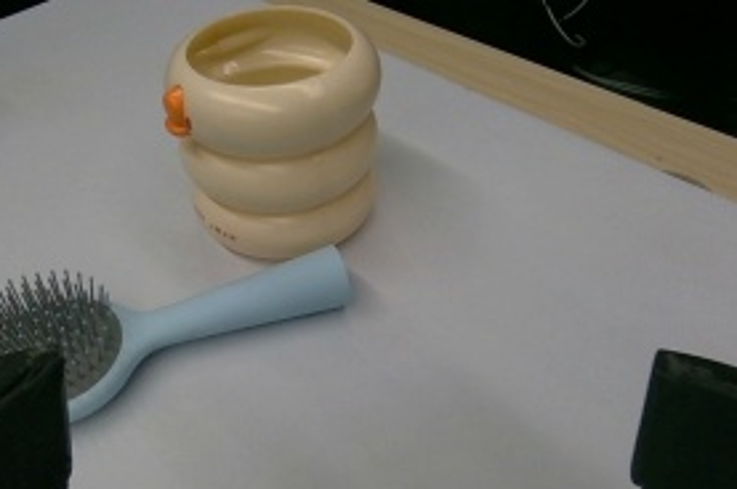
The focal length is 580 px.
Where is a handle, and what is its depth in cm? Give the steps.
Pixel: (299, 288)
Edges: (148, 338), (347, 272)
Span in the image = √((347 − 148)² + (338 − 272)²) = 210 px
True span ≈ 9.8 cm
Depth = focal length × true span / span in the image = 580 × 9.8 / 210 = 27.1 cm
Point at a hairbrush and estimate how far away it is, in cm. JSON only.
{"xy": [54, 312], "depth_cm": 27.6}
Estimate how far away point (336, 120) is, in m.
0.253
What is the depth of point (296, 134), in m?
0.252
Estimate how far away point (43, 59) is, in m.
0.485
